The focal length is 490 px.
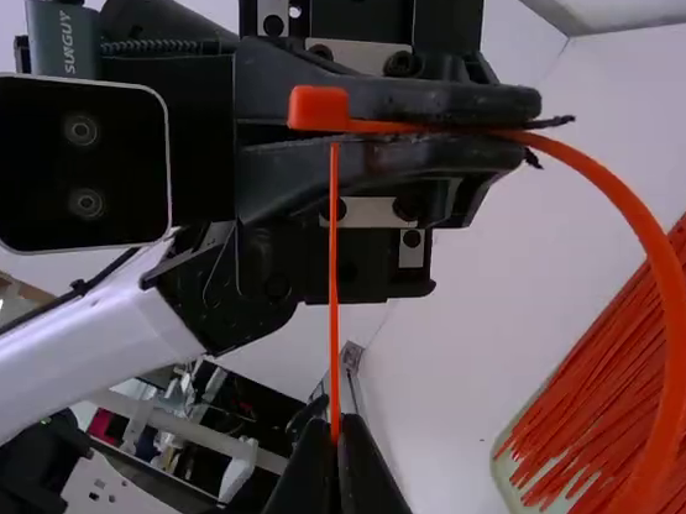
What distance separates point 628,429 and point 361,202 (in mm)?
359

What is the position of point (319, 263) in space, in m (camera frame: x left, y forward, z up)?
(0.007, 0.145, -0.002)

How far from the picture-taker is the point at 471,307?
0.65 metres

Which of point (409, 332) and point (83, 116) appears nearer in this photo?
point (83, 116)

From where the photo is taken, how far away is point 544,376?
0.48 meters

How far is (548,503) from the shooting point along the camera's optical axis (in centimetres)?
41.3

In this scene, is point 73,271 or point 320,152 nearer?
point 320,152

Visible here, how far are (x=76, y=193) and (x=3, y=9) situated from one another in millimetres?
732

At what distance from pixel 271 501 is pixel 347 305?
0.80m

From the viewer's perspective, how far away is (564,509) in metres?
0.40

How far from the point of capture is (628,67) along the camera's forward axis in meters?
0.60

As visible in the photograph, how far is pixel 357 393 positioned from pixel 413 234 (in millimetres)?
697

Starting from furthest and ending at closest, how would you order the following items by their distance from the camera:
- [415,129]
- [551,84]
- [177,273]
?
[551,84] → [177,273] → [415,129]

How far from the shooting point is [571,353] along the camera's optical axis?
1.502ft

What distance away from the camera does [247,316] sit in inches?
9.43

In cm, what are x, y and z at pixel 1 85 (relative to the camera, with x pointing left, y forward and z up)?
(7.8, 10.9, 3.9)

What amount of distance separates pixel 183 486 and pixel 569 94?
94.0 cm

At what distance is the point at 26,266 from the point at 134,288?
2.196 feet

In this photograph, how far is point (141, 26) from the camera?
19.1 cm

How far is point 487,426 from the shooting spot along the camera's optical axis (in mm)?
521

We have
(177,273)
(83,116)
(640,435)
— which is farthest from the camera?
(640,435)

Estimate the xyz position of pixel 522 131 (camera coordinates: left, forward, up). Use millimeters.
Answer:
(-27, 75, 19)

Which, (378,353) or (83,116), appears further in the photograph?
(378,353)
